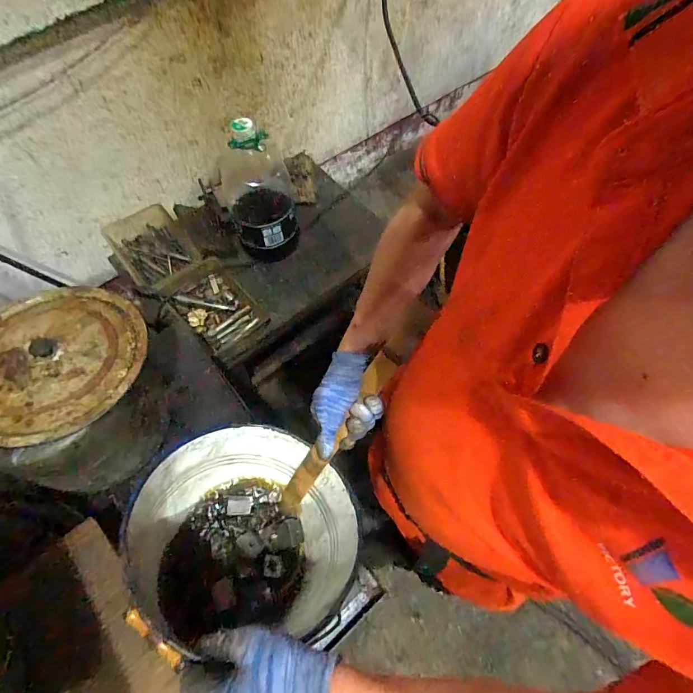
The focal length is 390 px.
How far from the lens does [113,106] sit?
991 millimetres

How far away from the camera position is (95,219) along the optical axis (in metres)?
1.192

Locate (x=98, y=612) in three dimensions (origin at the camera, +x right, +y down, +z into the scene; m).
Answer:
(-0.334, 0.358, 0.529)

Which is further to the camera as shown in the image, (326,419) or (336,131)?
(336,131)

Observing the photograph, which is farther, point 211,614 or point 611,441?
point 211,614

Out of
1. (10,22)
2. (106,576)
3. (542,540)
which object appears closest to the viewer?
(542,540)

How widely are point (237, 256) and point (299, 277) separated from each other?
180mm

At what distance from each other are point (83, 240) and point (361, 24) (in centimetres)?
120.3

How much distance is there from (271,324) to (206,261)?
0.797 feet

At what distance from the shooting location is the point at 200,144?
1232mm

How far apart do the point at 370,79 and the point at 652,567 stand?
1.827 m

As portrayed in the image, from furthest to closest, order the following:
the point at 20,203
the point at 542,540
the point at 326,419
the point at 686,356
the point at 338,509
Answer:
1. the point at 20,203
2. the point at 338,509
3. the point at 326,419
4. the point at 542,540
5. the point at 686,356

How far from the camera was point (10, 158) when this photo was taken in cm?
93.8

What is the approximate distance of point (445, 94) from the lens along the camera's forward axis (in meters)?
1.931

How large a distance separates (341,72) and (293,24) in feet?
0.925

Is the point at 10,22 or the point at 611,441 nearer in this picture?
the point at 611,441

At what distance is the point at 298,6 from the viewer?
1.162 meters

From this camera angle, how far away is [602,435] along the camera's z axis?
169 mm

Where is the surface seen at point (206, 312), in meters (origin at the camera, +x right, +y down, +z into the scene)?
(-0.367, -0.091, 1.030)

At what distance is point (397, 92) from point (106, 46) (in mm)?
1221

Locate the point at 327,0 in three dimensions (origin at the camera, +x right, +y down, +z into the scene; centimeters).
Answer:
(-5.8, -107.3, 121.6)

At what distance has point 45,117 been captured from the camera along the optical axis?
3.013 feet

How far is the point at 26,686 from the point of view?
494 millimetres
